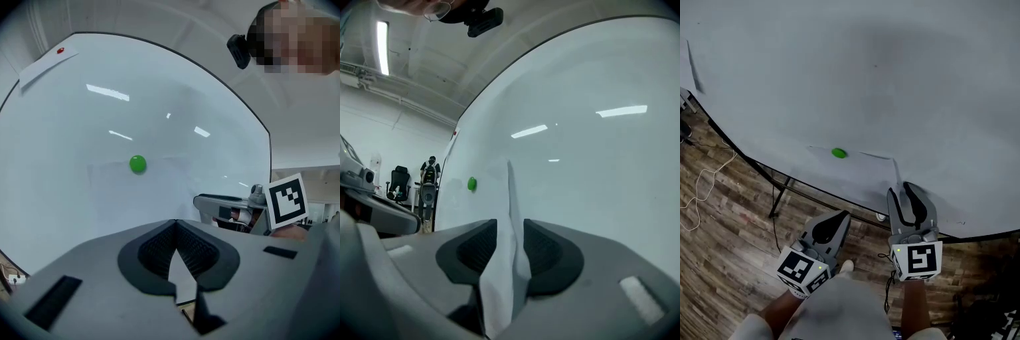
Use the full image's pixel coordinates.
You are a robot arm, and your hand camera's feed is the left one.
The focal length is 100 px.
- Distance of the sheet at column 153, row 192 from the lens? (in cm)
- ~19.4 cm
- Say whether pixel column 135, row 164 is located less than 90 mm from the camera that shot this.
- Nope
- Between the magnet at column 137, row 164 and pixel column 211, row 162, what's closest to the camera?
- The magnet at column 137, row 164
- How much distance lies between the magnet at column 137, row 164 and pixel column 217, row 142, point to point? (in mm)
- ~222 mm
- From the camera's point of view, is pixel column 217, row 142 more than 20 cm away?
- Yep
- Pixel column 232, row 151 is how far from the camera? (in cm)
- ~27.8 cm
